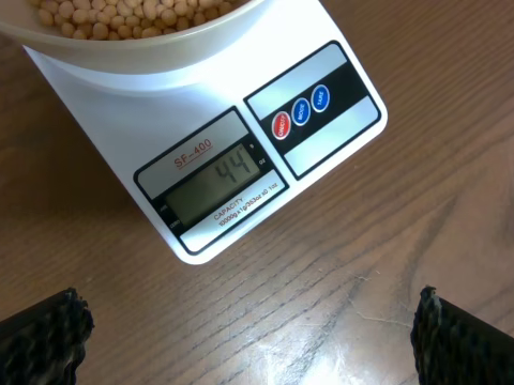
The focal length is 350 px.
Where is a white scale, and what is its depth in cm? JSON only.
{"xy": [220, 134], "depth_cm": 19.2}
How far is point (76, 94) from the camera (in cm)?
18.0
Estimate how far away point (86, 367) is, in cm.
18.9
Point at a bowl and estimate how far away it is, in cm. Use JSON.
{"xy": [162, 54], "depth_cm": 11.9}
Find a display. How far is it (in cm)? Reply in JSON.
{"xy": [202, 193], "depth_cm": 19.0}
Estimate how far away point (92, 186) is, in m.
0.20
